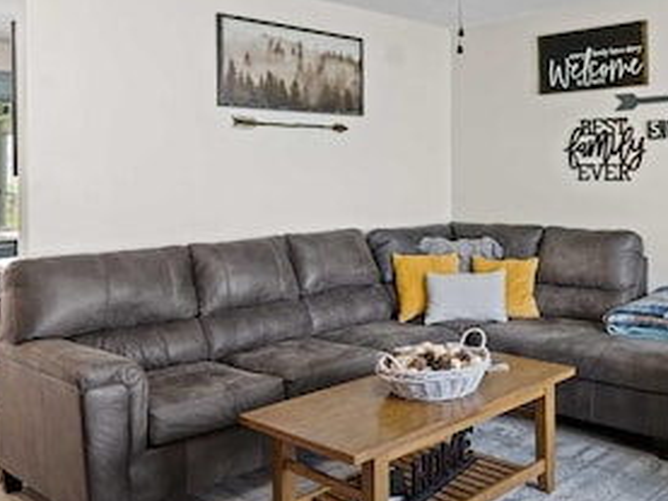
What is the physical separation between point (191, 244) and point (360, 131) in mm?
1443

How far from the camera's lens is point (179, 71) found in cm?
414

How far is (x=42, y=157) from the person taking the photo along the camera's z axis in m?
3.69

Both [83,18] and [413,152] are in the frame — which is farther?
[413,152]

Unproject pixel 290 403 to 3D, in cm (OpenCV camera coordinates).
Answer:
(-14, 55, 287)

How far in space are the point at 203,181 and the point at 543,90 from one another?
7.34ft

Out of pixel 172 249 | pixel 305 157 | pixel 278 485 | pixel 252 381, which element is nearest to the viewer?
pixel 278 485

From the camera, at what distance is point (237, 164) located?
445cm

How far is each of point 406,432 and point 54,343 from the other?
1.59 meters

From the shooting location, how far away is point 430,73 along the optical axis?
5326 millimetres

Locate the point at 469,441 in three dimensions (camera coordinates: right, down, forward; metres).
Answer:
(0.57, 0.78, 3.09)

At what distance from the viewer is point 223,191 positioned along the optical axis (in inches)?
173

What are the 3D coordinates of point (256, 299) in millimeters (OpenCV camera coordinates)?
(-372, 242, 4074)

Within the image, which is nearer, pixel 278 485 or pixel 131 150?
pixel 278 485

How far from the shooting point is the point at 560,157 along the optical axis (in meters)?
4.70

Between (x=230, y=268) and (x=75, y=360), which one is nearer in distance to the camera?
(x=75, y=360)

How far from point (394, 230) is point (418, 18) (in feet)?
4.92

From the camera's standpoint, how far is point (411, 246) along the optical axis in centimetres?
481

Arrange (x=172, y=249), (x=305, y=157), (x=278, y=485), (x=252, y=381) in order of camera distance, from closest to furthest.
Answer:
1. (x=278, y=485)
2. (x=252, y=381)
3. (x=172, y=249)
4. (x=305, y=157)

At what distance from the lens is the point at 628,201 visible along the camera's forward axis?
4.35 meters

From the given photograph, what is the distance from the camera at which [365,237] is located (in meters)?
4.81

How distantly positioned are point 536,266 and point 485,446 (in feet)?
4.34

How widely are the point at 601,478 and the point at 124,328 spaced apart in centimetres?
223
